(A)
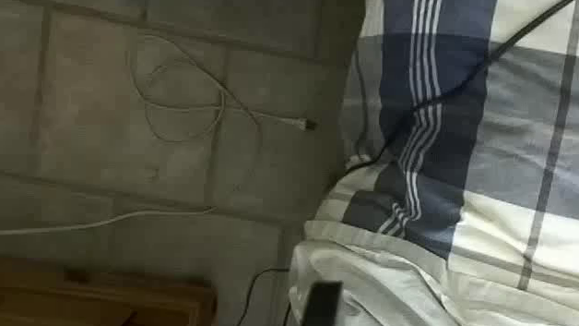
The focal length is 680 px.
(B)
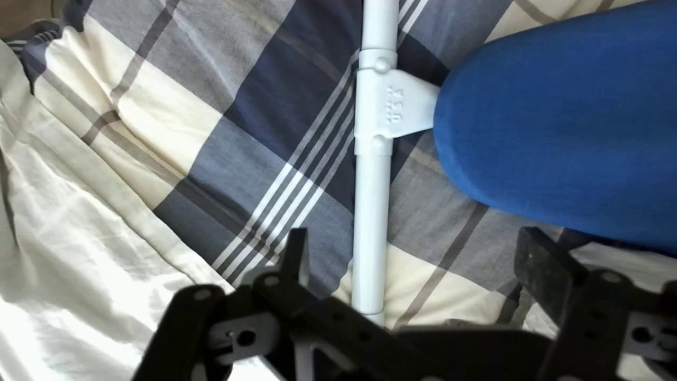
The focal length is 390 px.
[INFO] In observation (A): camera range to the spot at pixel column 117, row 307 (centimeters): 112.4
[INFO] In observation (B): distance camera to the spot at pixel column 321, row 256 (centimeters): 33.2
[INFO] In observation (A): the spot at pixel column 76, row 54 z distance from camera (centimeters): 130.0
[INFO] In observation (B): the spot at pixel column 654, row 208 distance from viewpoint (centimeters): 31.6
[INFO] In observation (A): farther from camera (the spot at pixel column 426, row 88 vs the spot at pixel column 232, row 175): spot at pixel column 232, row 175
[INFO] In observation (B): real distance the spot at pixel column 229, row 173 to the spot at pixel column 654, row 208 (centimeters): 34.5
